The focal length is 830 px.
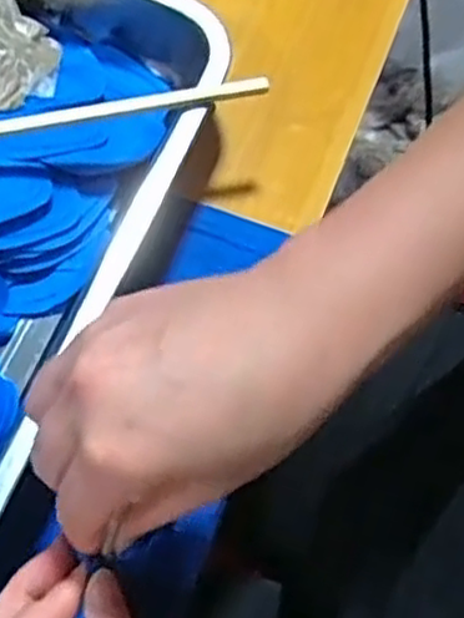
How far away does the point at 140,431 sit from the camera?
0.25m

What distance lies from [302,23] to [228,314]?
0.931ft

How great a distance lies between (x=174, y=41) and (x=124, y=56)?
3.1 cm

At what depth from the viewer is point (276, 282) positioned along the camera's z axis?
0.896 ft

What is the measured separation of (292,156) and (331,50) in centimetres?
7.6

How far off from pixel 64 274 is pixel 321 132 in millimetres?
172

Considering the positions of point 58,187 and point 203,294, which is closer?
point 203,294

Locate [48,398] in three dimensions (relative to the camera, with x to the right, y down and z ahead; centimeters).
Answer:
(-6.3, 3.0, 27.7)

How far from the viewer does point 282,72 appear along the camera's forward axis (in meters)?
0.48

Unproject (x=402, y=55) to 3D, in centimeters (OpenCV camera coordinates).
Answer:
(20.2, -30.4, 103.3)

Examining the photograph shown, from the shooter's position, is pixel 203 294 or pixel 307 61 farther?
pixel 307 61

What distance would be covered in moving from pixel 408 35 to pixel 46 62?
0.68 m

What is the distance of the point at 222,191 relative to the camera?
0.44 metres

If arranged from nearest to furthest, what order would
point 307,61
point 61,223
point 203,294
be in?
point 203,294, point 61,223, point 307,61

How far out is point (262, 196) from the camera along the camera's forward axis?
0.44m

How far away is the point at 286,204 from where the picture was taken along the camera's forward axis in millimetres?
439

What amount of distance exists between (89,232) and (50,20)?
0.13 meters

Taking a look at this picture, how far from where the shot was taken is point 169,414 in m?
0.25

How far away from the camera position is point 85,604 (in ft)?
0.93

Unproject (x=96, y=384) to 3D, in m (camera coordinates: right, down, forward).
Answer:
(-0.042, 0.023, 0.251)

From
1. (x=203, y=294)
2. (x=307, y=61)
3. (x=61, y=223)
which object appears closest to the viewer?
(x=203, y=294)

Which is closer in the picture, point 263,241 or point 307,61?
point 263,241

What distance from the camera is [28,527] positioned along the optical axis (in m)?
0.35
